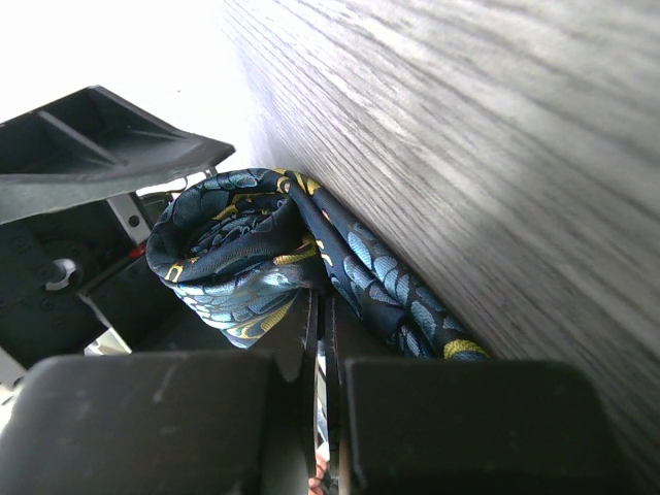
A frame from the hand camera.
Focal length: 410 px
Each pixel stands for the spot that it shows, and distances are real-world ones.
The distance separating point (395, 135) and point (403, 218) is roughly 17 mm.
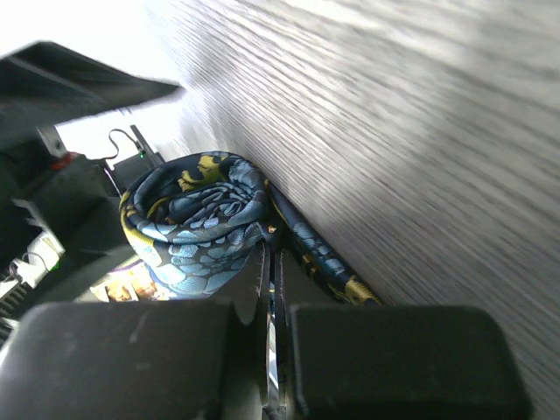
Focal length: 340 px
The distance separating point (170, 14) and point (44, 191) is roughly 122 mm.
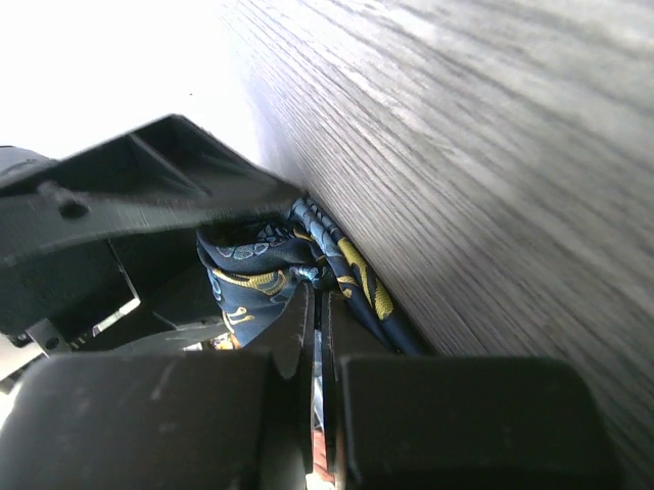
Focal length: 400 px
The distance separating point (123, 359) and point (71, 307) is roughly 175 mm.
